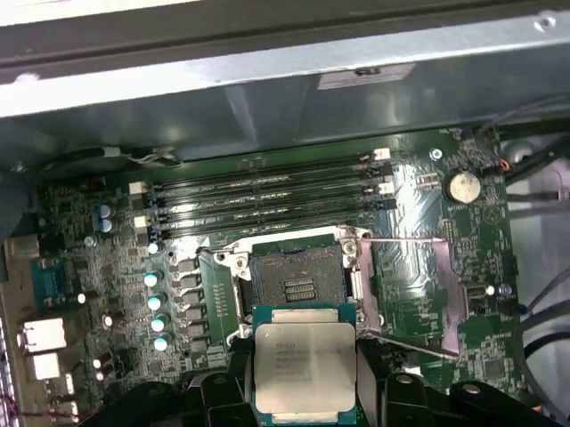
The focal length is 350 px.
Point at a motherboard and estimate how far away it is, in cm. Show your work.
Position in the image: (116, 267)
Endpoints: (33, 281), (515, 260)
Size in the image = sqrt((515 - 33)^2 + (281 - 260)^2) = 482 px
Real size: about 30.7 cm
Distance = focal length * real size / size in the image = 350 * 30.7 / 482 = 22.3 cm
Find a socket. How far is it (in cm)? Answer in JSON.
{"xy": [298, 286], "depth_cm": 22.8}
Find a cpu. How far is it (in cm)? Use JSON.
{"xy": [304, 369], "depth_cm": 14.4}
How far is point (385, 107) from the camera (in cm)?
16.1
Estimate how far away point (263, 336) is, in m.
0.14
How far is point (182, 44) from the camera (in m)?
0.08
